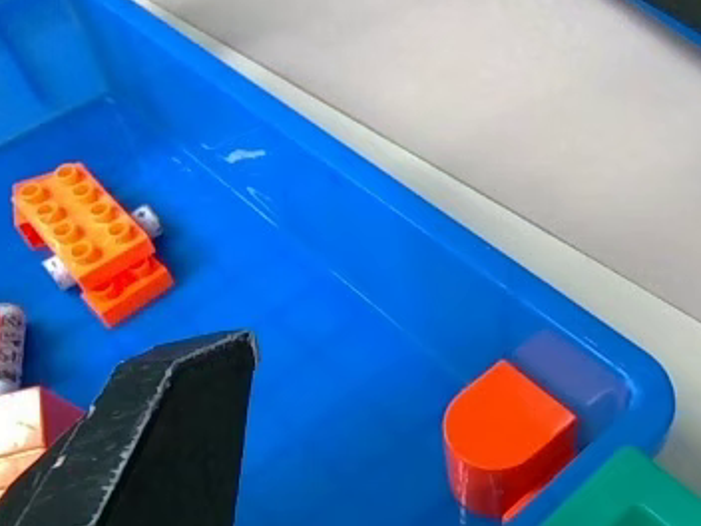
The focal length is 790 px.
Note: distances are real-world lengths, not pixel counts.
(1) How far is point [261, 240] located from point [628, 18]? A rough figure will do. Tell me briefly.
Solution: The Euclidean distance from point [261, 240] to point [628, 18] measures 8 inches.
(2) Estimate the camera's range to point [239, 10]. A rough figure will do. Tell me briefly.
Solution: The camera depth at point [239, 10] is 17 inches.
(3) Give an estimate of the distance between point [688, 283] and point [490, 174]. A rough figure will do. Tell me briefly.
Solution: From point [688, 283] to point [490, 174] it is 4 inches.
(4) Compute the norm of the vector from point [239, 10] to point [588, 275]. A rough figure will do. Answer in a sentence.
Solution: Measured point to point, point [239, 10] and point [588, 275] are 10 inches apart.
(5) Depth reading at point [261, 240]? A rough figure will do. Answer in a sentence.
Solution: The distance from the camera to point [261, 240] comes out to 12 inches.
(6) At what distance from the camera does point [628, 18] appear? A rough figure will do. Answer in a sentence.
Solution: From where the picture was taken, point [628, 18] is about 15 inches away.
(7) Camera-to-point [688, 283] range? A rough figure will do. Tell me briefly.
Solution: The depth of point [688, 283] is 10 inches.
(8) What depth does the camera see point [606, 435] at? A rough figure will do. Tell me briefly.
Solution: The camera is separated from point [606, 435] by 6 inches.
